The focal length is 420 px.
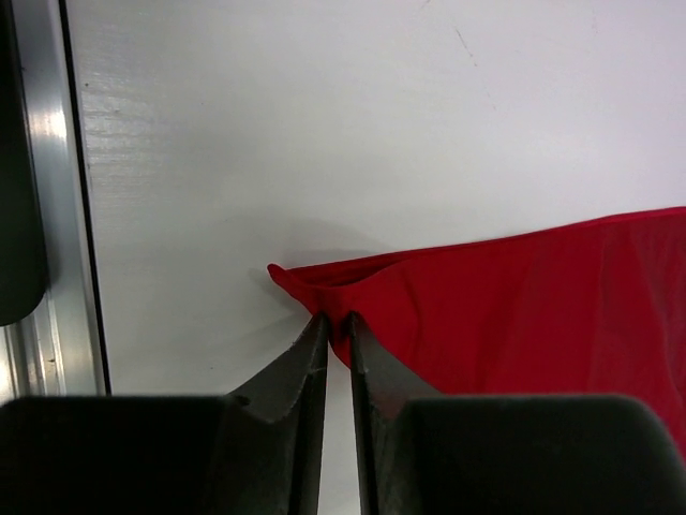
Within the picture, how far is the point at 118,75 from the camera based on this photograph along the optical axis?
4.57 inches

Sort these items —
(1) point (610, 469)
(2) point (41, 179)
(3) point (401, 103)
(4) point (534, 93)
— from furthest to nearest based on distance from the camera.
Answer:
(4) point (534, 93) → (3) point (401, 103) → (2) point (41, 179) → (1) point (610, 469)

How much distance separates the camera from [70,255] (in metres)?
0.11

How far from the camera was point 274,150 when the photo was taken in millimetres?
144

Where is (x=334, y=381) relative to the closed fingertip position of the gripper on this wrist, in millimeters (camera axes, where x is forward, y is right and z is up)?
(19, -1, -29)

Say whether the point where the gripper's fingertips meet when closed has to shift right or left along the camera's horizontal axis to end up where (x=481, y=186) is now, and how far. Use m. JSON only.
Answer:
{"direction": "right", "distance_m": 0.072}

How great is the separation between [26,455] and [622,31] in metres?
0.36

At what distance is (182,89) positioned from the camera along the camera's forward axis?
12.6cm

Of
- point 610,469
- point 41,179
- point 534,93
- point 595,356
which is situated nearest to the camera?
point 610,469

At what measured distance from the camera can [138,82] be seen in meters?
0.12

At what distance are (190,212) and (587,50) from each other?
26.0 cm

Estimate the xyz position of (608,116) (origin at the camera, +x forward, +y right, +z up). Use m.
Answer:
(0.276, 0.178, 0.095)

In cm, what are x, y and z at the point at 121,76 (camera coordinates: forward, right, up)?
(11.7, -6.2, 5.1)

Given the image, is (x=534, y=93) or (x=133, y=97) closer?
(x=133, y=97)

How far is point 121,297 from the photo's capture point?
0.12 meters

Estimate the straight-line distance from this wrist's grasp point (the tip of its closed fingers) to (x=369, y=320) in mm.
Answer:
25

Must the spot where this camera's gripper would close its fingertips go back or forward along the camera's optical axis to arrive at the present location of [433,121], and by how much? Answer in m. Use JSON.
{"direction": "forward", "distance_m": 0.037}

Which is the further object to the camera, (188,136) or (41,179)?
(188,136)

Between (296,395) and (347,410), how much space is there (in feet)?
0.34

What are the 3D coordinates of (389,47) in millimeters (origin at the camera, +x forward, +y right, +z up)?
(169, 20, 85)

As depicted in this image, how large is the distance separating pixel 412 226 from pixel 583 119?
0.16 meters

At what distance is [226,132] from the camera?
135 millimetres

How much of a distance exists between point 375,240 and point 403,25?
90 millimetres

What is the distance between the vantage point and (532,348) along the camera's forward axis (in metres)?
0.24

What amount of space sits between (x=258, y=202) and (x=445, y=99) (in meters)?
0.10

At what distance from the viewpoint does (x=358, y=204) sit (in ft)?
0.55

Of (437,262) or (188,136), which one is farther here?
(437,262)
